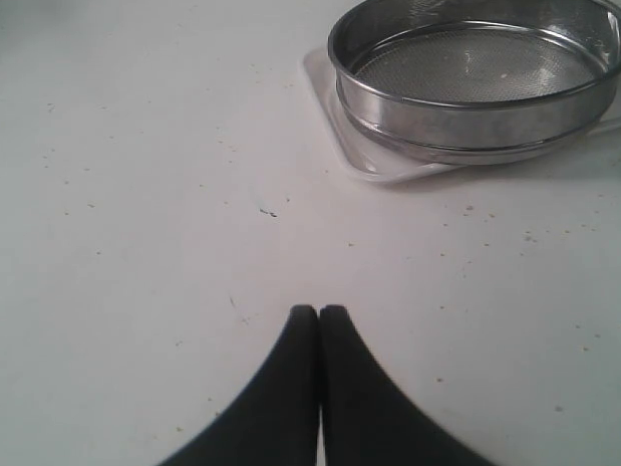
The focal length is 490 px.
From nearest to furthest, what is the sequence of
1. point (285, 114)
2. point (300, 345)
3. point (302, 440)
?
point (302, 440) → point (300, 345) → point (285, 114)

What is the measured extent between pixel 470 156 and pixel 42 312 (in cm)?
27.1

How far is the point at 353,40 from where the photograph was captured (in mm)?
409

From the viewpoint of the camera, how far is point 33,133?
1.383 feet

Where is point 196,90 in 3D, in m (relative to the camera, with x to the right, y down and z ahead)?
(-0.104, -0.129, 0.443)

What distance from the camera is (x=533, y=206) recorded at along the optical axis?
1.011ft

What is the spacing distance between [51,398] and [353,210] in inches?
7.72

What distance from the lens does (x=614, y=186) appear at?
1.029 feet

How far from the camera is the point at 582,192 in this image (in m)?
0.313

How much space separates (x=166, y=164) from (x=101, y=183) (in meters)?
0.048

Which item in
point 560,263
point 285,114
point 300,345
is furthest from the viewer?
point 285,114

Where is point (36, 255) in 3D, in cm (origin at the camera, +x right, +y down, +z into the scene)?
(-17.5, 1.4, 32.0)

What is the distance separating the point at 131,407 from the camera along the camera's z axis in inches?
9.53

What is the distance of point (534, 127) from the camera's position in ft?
0.956

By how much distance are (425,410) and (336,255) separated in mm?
101

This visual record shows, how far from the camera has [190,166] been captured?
37.0 cm

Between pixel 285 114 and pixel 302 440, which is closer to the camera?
pixel 302 440

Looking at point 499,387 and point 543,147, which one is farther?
point 543,147

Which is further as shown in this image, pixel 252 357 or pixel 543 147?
pixel 543 147

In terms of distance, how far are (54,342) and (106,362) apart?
3.6 cm

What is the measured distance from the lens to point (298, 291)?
0.279 m

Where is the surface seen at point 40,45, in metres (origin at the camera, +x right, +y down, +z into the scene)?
(-0.297, -0.206, 0.540)

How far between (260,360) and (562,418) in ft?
0.455
